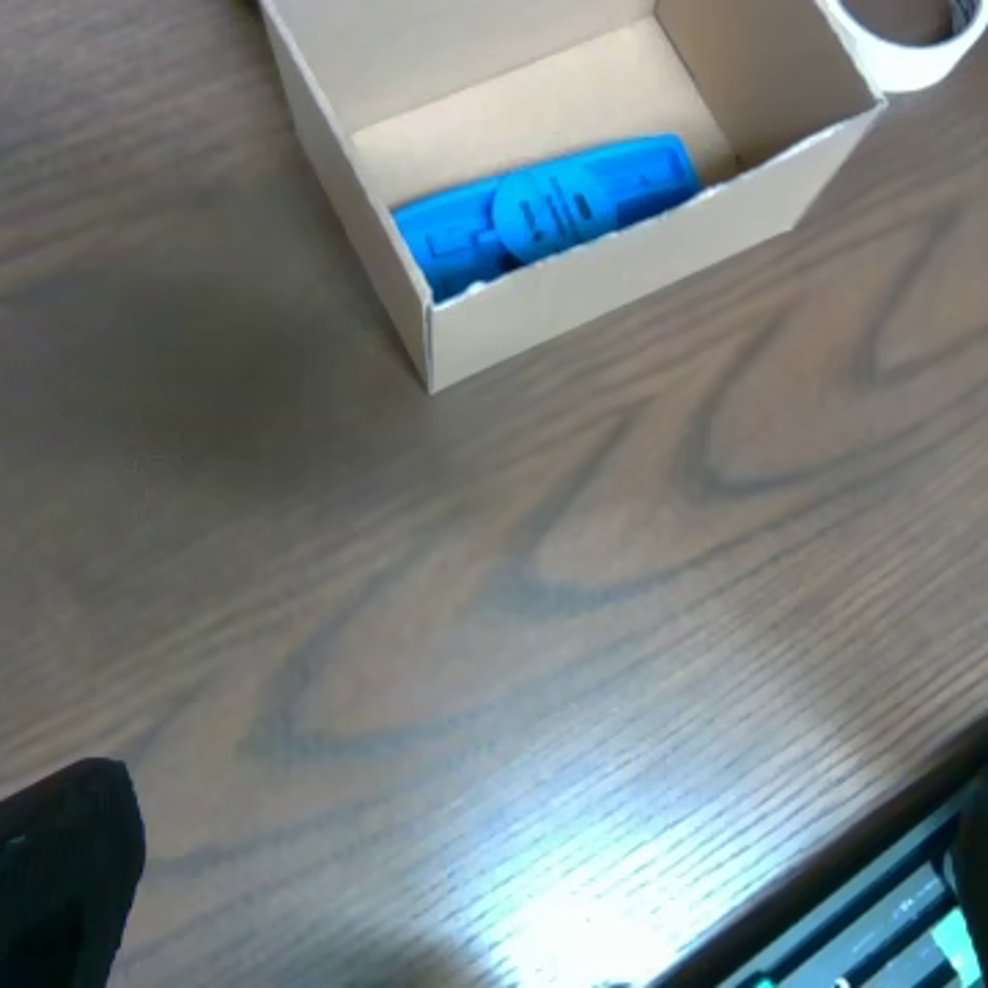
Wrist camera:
Q1. Looking at the picture, are the fingertips to the right or to the left of the box at <445, 91>?
1: right 2: left
A1. 1

Q2. From the camera's view, to reach the tape roll at <904, 67>, which way must the box at <445, 91> travel horizontally?
1: left 2: right
A2. 2

Q3. As seen in this image, should the gripper go down or up to get clear of the tape roll at <904, 67>?
1: up 2: down
A3. 2

